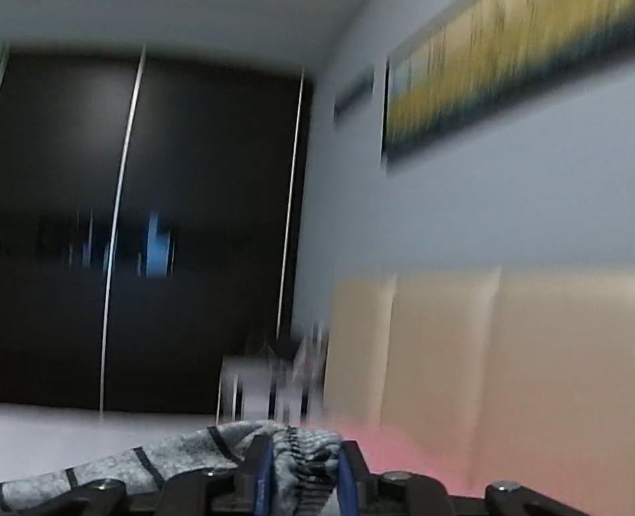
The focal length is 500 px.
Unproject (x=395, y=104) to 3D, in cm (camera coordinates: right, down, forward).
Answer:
(27.9, -56.3, 175.7)

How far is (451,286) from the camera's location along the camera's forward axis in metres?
1.143

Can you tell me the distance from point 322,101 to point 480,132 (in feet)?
4.785

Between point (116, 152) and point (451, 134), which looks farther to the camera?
point (116, 152)

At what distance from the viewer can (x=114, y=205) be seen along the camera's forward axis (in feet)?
7.867

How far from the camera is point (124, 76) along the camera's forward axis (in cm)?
244.9

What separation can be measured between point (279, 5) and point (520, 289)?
6.265 ft

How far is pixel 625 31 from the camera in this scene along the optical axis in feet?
2.556

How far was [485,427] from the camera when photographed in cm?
93.6

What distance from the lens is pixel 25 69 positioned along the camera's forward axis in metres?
2.266

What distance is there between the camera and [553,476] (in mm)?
732

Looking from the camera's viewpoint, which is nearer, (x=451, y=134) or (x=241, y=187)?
(x=451, y=134)

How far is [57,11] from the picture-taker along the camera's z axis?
208.1cm

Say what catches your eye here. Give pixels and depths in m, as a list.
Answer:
- padded beige headboard (584, 389): 0.714 m

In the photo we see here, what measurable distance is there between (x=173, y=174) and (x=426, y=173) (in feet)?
4.857

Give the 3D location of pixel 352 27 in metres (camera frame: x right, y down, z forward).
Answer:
(0.168, -1.137, 2.271)

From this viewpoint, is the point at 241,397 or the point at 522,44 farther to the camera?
the point at 241,397

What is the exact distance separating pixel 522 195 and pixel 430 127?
516 mm
